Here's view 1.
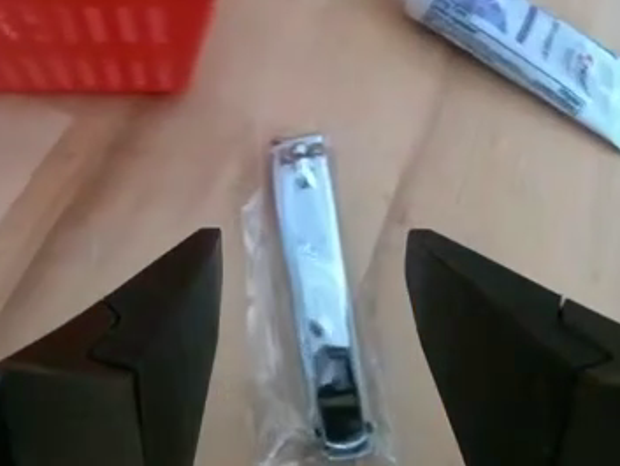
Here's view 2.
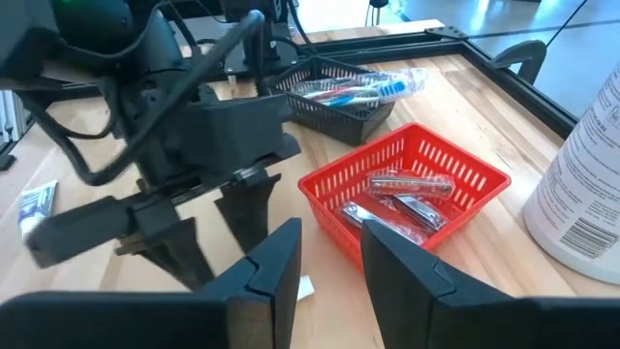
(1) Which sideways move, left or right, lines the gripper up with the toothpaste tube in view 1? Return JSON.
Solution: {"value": "right"}
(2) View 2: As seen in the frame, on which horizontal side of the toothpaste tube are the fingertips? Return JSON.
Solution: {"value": "right"}
